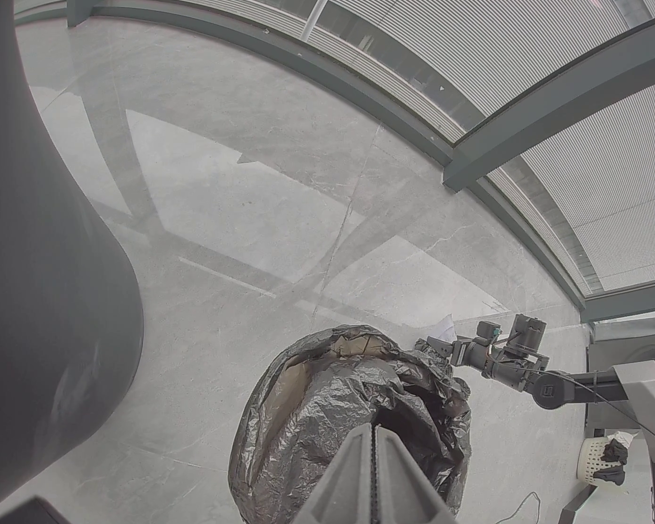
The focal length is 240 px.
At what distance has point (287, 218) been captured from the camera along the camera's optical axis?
0.482 m

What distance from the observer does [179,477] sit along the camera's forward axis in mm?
260

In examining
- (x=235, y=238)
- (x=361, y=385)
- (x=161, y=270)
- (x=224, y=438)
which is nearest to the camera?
(x=361, y=385)

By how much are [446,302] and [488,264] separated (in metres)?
0.286

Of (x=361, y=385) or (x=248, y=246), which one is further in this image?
(x=248, y=246)

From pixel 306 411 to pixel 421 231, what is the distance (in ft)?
1.858

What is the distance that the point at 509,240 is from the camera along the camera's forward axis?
0.833m

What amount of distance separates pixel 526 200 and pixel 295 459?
1116 mm

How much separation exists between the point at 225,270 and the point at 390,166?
50.5 centimetres

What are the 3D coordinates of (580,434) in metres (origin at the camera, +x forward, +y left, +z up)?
(0.741, -1.533, -1.010)

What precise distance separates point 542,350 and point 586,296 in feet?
2.971

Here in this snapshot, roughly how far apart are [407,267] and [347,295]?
18.0cm

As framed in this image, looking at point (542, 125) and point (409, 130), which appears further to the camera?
point (409, 130)

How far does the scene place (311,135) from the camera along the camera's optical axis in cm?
58.0

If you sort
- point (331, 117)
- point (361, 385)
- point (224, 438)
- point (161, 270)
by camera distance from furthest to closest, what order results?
point (331, 117), point (161, 270), point (224, 438), point (361, 385)

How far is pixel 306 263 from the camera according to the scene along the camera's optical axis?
0.466 m

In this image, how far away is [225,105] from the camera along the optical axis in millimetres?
514

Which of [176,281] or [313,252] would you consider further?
[313,252]

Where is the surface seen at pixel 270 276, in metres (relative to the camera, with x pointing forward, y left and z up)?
(0.432, 0.101, -0.025)

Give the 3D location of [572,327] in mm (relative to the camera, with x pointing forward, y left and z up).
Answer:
(958, -1434, -336)

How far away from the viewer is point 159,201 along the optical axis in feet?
1.308

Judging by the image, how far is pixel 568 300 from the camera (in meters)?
1.025

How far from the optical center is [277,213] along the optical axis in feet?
1.565
